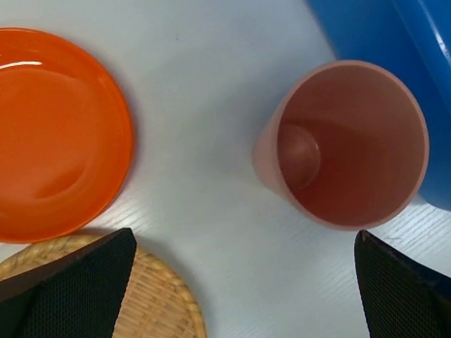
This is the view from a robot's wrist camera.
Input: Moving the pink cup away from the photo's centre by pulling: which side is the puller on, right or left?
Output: Right.
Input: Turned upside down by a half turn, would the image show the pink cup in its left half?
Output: Yes.
